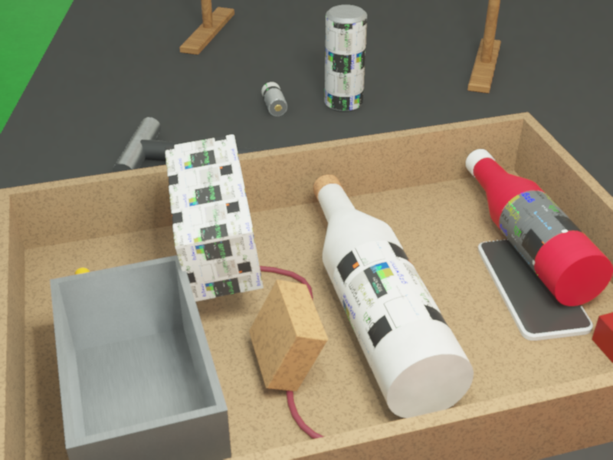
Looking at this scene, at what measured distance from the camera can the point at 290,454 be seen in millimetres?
574

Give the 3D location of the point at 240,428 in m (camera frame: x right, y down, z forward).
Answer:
(-0.055, 0.167, 0.681)

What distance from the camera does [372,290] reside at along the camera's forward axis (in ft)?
2.339

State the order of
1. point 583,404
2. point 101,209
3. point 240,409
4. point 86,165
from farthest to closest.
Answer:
point 86,165, point 101,209, point 240,409, point 583,404

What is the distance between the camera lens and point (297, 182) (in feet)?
2.999

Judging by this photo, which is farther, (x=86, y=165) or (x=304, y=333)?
(x=86, y=165)

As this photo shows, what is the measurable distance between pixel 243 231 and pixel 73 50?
2.311 ft

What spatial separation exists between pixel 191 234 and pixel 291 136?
395 mm

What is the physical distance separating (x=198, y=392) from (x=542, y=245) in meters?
0.352

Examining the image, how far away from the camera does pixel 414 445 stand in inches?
23.65

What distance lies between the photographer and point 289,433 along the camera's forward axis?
0.677 meters

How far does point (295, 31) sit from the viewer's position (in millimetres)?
1319

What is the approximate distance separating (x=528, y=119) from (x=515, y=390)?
0.364 metres

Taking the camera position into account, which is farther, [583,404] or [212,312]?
[212,312]

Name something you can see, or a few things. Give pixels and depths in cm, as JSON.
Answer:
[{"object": "can", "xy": [345, 57], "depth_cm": 105.6}, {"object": "battery", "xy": [274, 99], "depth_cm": 108.6}]

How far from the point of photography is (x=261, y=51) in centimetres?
125.8

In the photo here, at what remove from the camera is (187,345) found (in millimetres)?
753

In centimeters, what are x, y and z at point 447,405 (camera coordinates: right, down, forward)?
(12.0, 14.8, 68.9)
